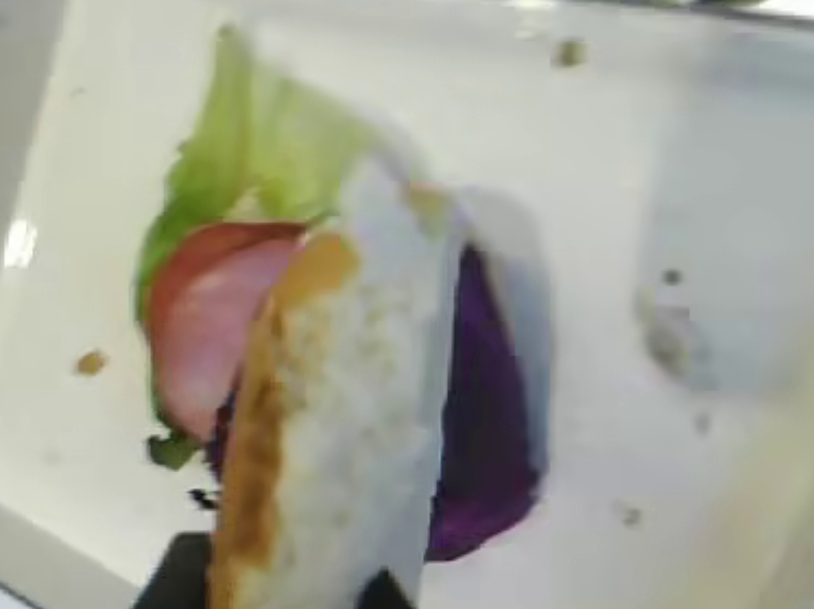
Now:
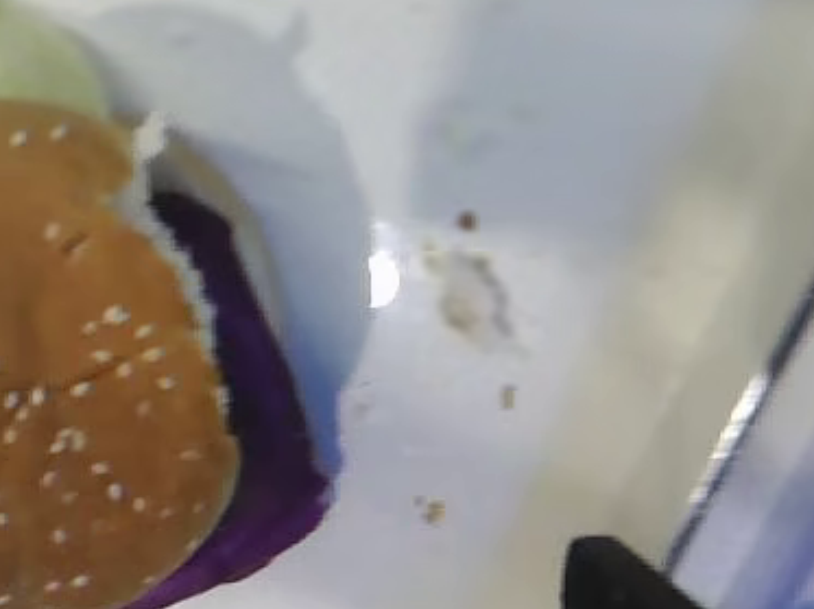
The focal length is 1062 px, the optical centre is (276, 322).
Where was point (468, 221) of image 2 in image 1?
[673, 277]
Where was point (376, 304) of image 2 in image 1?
[593, 339]
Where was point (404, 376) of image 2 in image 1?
[608, 400]
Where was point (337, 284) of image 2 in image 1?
[559, 320]
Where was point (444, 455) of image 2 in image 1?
[635, 469]
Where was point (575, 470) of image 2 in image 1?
[749, 490]
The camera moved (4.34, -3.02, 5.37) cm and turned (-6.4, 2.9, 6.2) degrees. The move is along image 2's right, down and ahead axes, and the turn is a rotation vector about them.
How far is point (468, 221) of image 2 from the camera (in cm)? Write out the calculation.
In image 1: (673, 277)
Lens distortion: small
With the camera's turn undone = (673, 277) rotated by (6.4, -2.9, -6.2) degrees = (604, 119)
Parallax in x = 604 − 468 = 136 px
Pixels from centre = 604 − 276 = 328 px
Depth = (focal length × move right − pixels from centre × move ahead) ÷ parallax = (1062 × 4.34 − 328 × 5.37) ÷ 136 = (4609.08 − 1761.36) ÷ 136 = 2847.72 ÷ 136 = 20.9 cm
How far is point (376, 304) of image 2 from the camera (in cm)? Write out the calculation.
In image 1: (593, 339)
Lens distortion: small
With the camera's turn undone = (593, 339) rotated by (6.4, -2.9, -6.2) degrees = (531, 190)
Parallax in x = 531 − 376 = 155 px
Pixels from centre = 531 − 276 = 255 px
Depth = (focal length × move right − pixels from centre × move ahead) ÷ parallax = (1062 × 4.34 − 255 × 5.37) ÷ 155 = (4609.08 − 1369.35) ÷ 155 = 3239.73 ÷ 155 = 20.9 cm
